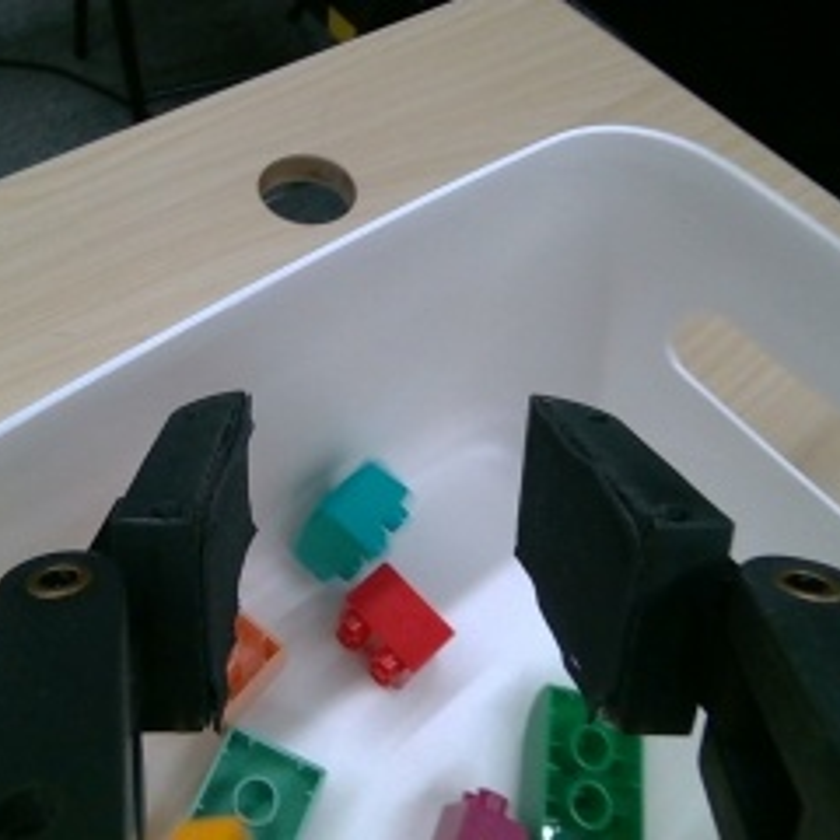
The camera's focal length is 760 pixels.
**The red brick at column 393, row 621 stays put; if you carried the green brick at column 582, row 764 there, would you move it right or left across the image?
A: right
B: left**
B

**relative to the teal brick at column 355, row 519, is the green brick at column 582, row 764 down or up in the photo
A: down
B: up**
A

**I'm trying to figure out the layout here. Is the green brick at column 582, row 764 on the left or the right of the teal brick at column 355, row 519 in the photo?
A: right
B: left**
A

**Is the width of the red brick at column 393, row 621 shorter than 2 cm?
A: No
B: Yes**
A

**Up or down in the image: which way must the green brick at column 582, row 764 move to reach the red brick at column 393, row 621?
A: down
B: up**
B

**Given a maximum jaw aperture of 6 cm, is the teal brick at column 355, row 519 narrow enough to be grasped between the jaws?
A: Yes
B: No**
A

